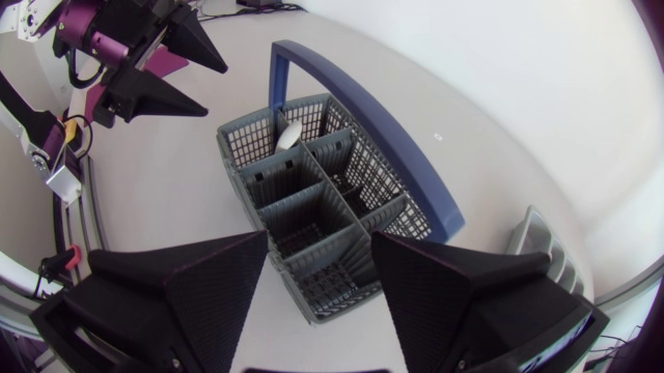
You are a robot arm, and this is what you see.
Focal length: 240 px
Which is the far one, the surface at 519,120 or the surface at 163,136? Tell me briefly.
That's the surface at 519,120.

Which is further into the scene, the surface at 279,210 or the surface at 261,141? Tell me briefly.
It would be the surface at 261,141.

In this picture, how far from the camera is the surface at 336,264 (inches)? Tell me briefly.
Looks like 10.9 inches.

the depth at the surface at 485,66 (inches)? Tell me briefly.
I'd estimate 19.5 inches.

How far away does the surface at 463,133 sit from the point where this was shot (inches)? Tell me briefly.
The depth is 18.9 inches.

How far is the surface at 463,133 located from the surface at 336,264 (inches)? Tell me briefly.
Somewhere around 16.9 inches.

